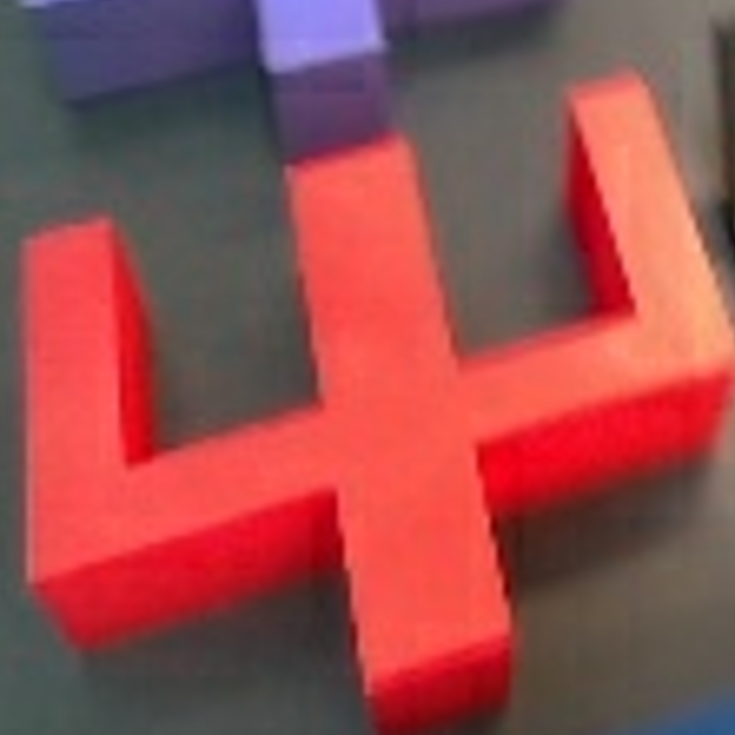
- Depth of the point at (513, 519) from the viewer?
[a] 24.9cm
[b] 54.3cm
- [a]
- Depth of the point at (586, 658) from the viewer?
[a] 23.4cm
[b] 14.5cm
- [a]
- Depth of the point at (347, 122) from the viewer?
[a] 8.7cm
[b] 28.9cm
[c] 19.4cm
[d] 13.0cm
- [b]
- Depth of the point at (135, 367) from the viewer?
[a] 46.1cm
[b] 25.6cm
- [b]
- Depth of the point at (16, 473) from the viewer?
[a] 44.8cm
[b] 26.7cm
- [b]
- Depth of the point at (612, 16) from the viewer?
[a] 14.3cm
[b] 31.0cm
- [b]
